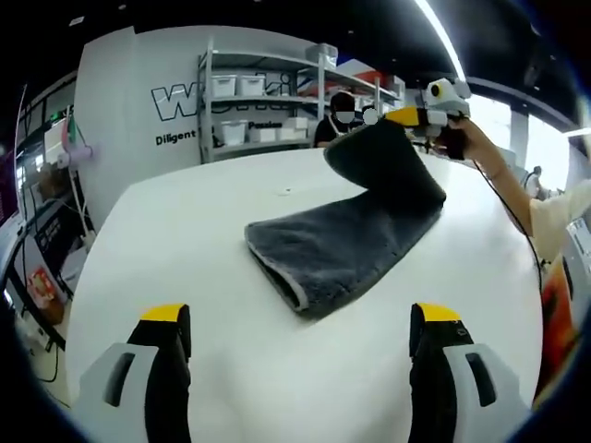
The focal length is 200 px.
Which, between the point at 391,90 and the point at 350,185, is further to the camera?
the point at 391,90

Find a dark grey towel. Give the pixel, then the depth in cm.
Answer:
[346, 240], 25.7 cm

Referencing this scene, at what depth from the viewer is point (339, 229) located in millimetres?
282

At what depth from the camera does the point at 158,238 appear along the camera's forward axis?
0.274 metres

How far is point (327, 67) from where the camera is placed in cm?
213.5

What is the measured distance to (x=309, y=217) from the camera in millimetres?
311

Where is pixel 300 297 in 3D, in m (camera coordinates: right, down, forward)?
(0.001, 0.067, 0.165)

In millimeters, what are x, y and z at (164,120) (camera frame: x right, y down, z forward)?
(-1640, -1234, 1730)

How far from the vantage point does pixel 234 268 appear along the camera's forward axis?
22.6 cm

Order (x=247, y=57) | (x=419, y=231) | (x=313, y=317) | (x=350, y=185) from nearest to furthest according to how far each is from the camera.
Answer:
(x=313, y=317)
(x=419, y=231)
(x=350, y=185)
(x=247, y=57)

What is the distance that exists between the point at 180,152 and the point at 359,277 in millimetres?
2584

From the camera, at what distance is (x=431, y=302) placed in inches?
6.61

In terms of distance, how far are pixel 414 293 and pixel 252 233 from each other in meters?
0.219

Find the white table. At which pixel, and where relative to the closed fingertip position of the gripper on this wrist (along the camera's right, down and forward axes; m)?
[185,231], offset (-0.195, -0.034, 0.174)

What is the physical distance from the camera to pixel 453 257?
0.232 meters

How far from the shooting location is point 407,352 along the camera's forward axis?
0.123 meters

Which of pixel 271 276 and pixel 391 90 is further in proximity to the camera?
pixel 391 90

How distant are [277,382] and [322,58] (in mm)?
3043

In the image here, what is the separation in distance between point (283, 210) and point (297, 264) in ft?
0.573
